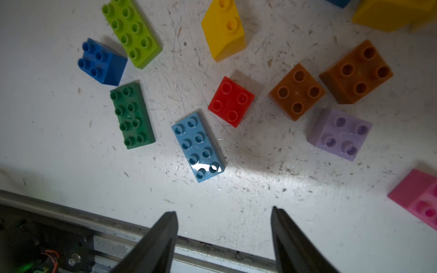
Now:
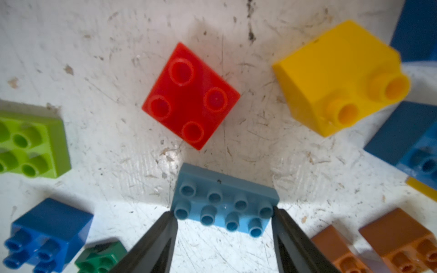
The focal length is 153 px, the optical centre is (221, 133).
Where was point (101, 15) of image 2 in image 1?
out of view
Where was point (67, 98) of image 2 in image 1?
out of view
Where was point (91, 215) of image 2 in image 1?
[125, 61]
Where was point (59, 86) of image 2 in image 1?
out of view
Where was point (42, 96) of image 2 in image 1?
out of view
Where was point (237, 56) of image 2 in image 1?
out of view
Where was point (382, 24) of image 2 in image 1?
out of view
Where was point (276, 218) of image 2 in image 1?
on the gripper
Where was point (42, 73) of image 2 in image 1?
out of view
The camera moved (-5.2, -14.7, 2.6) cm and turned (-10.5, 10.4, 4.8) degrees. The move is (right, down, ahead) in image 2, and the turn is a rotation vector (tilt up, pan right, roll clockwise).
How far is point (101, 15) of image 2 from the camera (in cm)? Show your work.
Match in image 1: out of view, so can't triangulate
Depth ~ 7.4 cm
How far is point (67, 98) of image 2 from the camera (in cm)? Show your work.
Match in image 1: out of view, so can't triangulate
Depth ~ 8.5 cm
